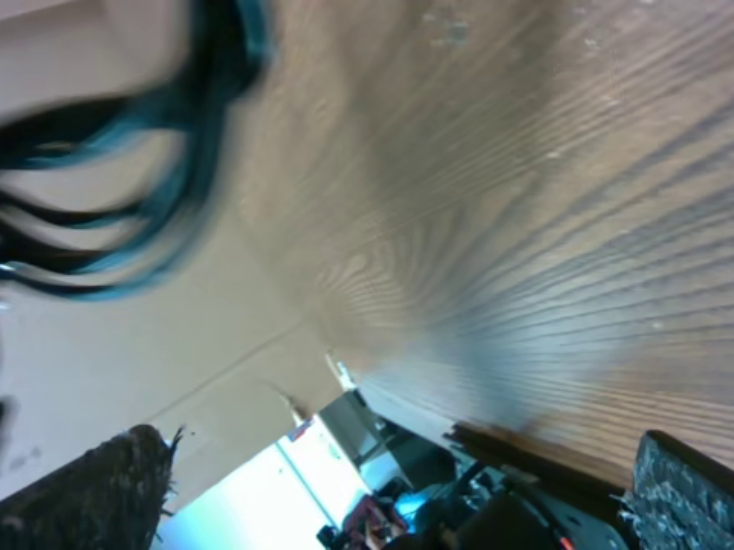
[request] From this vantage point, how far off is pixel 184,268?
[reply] approximately 86.8 cm
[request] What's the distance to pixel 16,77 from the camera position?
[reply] approximately 80.7 cm
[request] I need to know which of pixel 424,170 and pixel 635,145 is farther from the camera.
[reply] pixel 424,170
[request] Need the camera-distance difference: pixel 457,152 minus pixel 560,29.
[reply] approximately 8.8 cm
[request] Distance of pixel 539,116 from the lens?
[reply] approximately 19.2 cm
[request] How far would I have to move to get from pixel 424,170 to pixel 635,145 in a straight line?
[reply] approximately 14.0 cm
